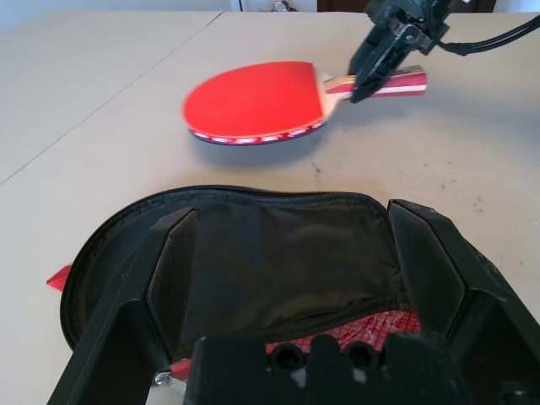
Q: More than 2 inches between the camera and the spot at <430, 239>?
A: yes
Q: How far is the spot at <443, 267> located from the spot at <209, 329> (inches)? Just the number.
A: 7.6
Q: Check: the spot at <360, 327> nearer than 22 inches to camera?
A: yes
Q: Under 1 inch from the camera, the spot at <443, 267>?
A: no
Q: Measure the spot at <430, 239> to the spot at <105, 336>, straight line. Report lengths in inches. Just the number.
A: 3.4
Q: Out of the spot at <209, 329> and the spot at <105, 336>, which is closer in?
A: spot at <105, 336>
